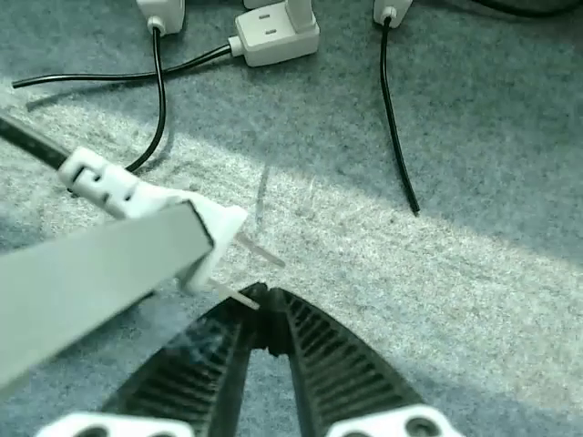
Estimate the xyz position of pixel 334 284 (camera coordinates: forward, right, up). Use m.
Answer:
(0.232, 0.018, -0.037)

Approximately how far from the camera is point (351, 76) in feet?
0.90

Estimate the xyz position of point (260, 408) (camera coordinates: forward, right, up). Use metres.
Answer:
(0.211, -0.022, -0.097)

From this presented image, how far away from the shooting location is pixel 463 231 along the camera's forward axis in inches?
9.85

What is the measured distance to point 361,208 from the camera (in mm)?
247

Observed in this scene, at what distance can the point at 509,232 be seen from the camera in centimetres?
25.3

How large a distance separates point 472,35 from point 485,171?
0.342 ft

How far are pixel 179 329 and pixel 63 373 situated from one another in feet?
0.19

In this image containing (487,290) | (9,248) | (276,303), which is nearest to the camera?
(276,303)

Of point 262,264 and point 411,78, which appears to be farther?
point 411,78

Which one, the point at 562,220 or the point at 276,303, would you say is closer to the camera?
the point at 276,303

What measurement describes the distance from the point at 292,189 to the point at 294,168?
1.4 centimetres

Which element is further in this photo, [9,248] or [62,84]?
[62,84]

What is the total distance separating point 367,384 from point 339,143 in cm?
18.9

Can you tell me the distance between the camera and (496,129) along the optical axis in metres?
0.27

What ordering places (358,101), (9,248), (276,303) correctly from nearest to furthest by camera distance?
(276,303) < (9,248) < (358,101)

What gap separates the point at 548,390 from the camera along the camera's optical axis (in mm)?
228

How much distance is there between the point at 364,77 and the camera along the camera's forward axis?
274 mm

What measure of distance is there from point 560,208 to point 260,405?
0.22m

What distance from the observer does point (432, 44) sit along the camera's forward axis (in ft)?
0.94

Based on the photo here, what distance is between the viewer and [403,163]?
0.25m

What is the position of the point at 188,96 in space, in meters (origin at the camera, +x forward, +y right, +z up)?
(0.257, -0.072, 0.076)

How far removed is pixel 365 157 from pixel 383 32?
8.4 centimetres
